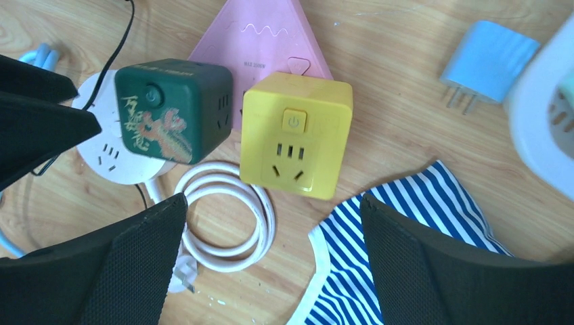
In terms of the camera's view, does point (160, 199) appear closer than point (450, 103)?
No

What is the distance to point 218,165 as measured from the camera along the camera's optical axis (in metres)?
0.267

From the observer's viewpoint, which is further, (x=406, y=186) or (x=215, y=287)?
(x=215, y=287)

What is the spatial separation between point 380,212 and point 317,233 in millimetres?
140

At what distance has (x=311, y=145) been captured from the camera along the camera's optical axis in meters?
0.160

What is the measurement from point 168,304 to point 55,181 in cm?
18.2

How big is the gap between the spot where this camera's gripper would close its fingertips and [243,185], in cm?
12.1

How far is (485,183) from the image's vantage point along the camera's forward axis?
0.232 metres

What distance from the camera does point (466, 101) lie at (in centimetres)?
22.3

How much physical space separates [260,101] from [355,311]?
0.216m

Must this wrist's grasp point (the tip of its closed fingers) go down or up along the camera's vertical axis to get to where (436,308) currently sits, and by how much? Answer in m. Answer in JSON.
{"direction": "down", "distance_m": 0.018}

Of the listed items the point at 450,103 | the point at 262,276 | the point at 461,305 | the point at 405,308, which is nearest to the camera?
the point at 461,305

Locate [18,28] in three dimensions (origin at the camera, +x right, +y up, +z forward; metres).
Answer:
(-0.260, 0.129, 0.283)

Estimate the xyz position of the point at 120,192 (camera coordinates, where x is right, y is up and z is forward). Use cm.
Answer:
(-17.0, -3.3, 30.0)

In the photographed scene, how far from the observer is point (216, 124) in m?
0.197

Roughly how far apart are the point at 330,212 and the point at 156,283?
169mm

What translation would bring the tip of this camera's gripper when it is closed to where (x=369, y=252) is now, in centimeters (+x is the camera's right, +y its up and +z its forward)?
(4.4, -2.1, -2.1)

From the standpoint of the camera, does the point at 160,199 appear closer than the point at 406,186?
No

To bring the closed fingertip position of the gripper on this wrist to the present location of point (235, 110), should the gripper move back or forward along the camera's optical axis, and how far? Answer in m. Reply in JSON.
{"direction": "forward", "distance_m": 0.076}

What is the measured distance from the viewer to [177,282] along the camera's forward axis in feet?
0.906

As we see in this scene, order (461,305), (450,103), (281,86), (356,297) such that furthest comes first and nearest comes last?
1. (356,297)
2. (450,103)
3. (281,86)
4. (461,305)

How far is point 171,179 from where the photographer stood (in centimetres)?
28.5

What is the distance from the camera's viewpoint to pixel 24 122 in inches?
4.81

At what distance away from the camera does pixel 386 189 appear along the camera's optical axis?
23.6 cm

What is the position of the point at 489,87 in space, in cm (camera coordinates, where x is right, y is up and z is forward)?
(13.9, 4.9, 19.5)

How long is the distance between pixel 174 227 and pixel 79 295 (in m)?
0.060

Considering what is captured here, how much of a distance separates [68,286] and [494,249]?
9.51 inches
